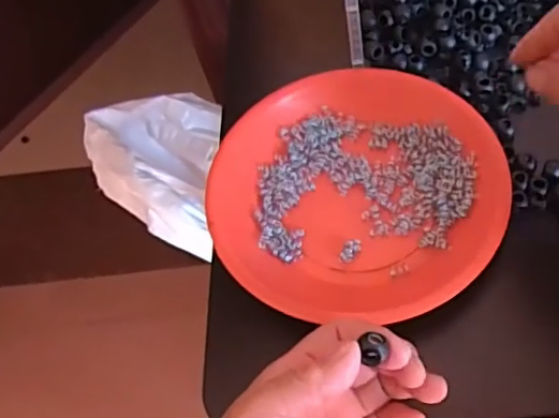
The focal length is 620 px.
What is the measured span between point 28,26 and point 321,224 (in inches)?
49.65

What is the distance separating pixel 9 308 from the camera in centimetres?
133.0

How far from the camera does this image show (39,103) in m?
1.54

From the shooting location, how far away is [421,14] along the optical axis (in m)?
0.46

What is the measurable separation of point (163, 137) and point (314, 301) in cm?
49.6

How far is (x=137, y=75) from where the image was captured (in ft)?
5.32

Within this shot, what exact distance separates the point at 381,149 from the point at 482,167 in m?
0.08

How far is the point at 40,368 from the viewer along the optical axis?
131.5 centimetres

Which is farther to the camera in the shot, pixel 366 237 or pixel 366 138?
pixel 366 138

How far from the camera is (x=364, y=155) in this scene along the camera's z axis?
435mm

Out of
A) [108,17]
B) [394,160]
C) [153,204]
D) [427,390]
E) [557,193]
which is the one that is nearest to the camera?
[427,390]

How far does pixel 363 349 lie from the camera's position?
0.28 meters

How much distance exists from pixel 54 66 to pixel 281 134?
1245 mm

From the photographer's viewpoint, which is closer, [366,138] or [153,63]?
[366,138]

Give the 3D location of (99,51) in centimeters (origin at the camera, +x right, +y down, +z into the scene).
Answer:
(-43.8, -38.9, 158.5)

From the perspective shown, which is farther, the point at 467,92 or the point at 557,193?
the point at 467,92

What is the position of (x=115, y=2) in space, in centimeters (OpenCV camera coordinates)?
(-39.2, -50.3, 155.2)

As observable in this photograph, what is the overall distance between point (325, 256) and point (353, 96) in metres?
0.13

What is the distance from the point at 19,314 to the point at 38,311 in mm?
33

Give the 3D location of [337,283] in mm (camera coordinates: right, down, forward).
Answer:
(38, 47, 393)

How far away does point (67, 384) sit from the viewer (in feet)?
4.35

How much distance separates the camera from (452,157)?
0.41 m

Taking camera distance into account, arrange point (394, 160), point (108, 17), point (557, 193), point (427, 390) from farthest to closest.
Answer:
point (108, 17) > point (394, 160) > point (557, 193) > point (427, 390)
